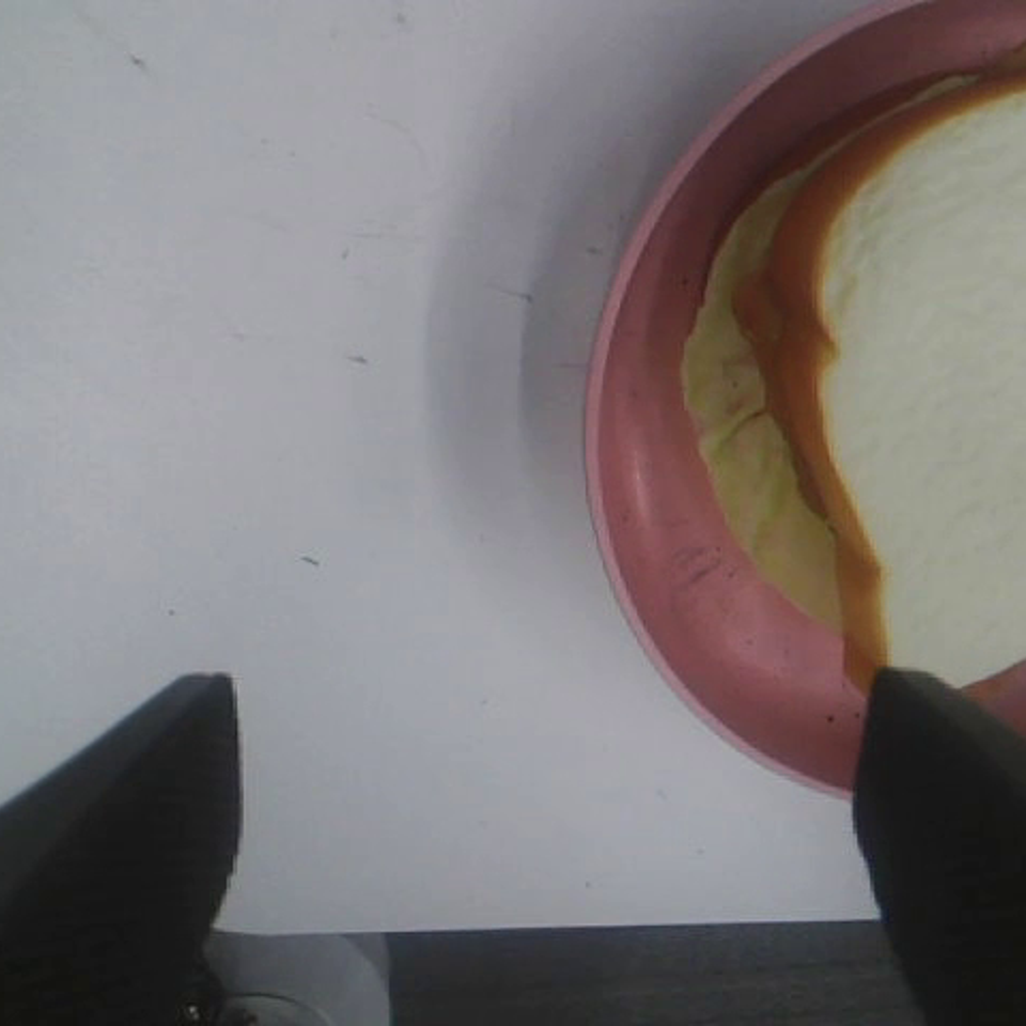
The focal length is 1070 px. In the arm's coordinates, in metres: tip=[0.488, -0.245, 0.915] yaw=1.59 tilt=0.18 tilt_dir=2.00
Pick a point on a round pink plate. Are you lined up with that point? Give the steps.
Round pink plate: at (646, 556)
Going straight down, the gripper lands at: (437, 415)
Error right in the image: about 0.053 m
Error up in the image: about -0.036 m
Image right, in the arm's axes = (cos(yaw), sin(yaw)) = (cos(1.59), sin(1.59)) = (-0.019, 1.000)
Image up, in the arm's axes = (-sin(yaw), cos(yaw)) = (-1.000, -0.019)
Move = error right * image right + error up * image up = 0.053 * (-0.019, 1.000) + (-0.036) * (-1.000, -0.019) = (0.035, 0.054) m
Target = tip + move = (0.488, -0.245) + (0.035, 0.054) = (0.523, -0.191) m
Length of the move = sqrt(0.035^2 + 0.054^2) = 0.064 m
Lined up (within 0.02 m)? 0.064 >= 0.02, so no
